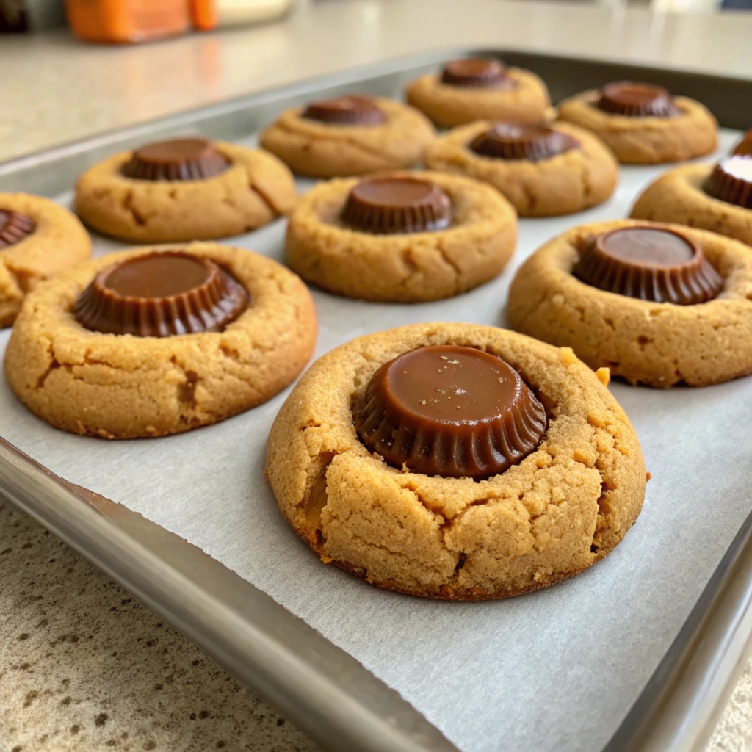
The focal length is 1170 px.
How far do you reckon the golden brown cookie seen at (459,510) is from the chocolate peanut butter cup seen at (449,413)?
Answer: 1.6 cm.
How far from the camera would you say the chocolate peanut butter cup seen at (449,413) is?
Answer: 18.3 cm.
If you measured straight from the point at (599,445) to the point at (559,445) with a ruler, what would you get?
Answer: 0.7 cm.
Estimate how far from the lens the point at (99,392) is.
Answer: 20.9 cm.
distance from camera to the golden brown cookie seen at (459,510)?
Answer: 17.6 cm.
